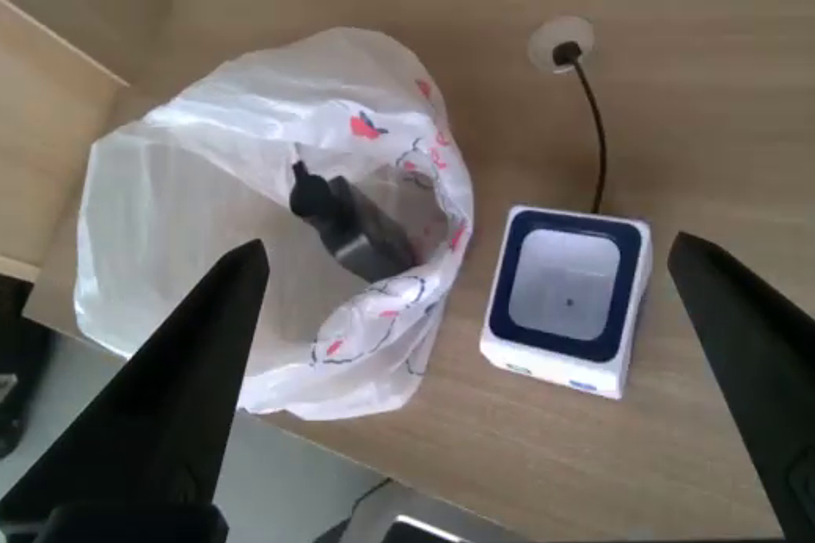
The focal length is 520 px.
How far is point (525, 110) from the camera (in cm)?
44.3
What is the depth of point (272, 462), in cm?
131.5
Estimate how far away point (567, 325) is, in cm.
33.0
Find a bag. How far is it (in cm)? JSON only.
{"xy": [327, 101], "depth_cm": 36.5}
